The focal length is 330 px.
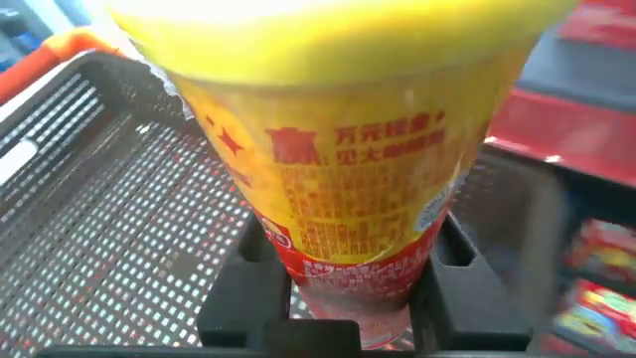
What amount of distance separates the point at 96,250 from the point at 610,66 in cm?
45.9

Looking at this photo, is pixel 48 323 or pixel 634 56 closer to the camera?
pixel 634 56

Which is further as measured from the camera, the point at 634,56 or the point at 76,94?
the point at 76,94

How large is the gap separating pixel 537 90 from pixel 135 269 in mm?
371

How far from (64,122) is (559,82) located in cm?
49.5

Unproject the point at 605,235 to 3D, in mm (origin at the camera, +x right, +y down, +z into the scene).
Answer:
(429, 77, 477)

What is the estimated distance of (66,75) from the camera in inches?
14.92

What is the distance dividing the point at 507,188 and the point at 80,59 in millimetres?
482

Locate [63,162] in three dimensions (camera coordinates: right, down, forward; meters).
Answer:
(-0.309, -0.026, 0.390)

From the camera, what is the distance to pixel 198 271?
0.311 meters

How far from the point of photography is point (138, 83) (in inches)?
15.03

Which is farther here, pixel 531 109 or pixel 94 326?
pixel 94 326

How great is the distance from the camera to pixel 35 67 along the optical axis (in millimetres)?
375

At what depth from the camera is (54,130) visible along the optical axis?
0.380m

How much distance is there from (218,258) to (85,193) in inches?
7.38

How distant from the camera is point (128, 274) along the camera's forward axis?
31.5 cm

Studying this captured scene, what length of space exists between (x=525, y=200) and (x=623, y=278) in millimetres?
433

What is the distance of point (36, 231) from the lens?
35.4 cm

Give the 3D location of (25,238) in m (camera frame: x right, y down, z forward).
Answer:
(-0.320, 0.060, 0.351)

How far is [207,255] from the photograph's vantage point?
319mm

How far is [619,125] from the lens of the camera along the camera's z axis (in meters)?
0.198
